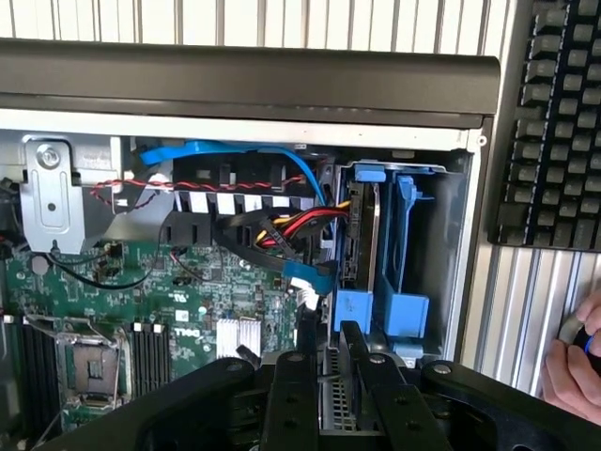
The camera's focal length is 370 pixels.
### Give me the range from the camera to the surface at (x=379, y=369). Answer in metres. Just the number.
0.100

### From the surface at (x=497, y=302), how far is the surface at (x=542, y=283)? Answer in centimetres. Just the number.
4.8

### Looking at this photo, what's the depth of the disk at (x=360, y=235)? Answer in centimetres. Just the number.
21.8

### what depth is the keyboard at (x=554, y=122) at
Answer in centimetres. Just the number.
31.5

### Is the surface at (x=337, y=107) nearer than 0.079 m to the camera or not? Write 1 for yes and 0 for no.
0

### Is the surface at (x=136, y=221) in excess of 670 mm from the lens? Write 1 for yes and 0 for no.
0

